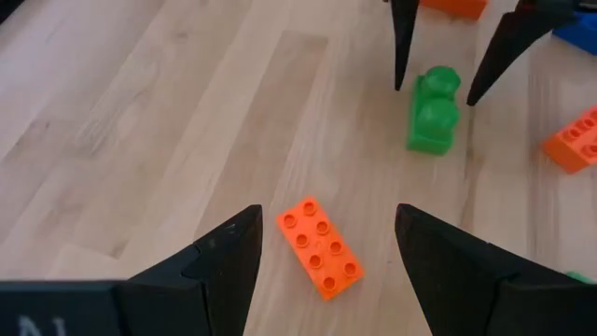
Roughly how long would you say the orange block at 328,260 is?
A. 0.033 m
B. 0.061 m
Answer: B.
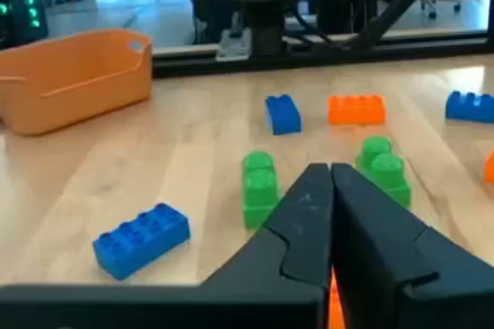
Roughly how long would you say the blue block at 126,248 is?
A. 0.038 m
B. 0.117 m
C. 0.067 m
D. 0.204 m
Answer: C.
